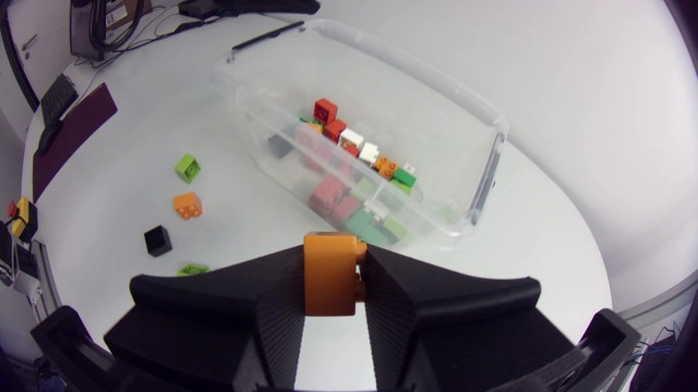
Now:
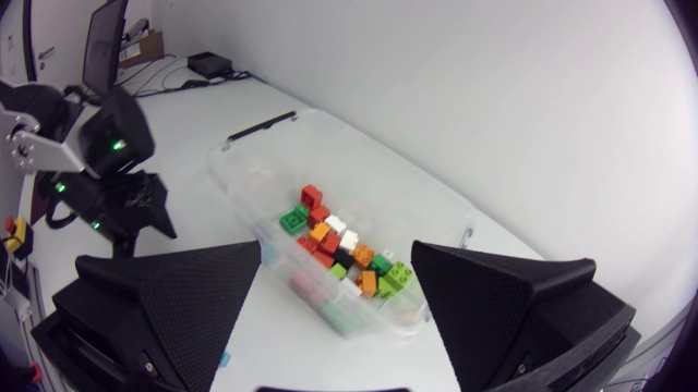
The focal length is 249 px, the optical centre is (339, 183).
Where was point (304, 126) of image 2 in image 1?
[313, 37]
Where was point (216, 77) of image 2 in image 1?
[211, 16]
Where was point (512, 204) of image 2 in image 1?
[527, 128]
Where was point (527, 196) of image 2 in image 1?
[543, 121]
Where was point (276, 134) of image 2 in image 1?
[284, 44]
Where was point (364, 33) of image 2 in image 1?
out of view
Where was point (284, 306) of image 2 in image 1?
[303, 229]
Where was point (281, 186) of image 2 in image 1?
[292, 102]
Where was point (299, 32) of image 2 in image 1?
out of view
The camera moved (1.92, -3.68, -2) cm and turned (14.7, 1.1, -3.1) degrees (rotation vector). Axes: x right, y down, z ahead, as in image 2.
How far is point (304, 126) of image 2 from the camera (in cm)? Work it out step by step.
Match in image 1: (313, 37)
Lens distortion: too large to triangulate
Estimated depth ~ 35.8 cm
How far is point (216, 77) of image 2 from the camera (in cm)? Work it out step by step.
Match in image 1: (211, 16)
Lens distortion: too large to triangulate
Estimated depth ~ 82.5 cm
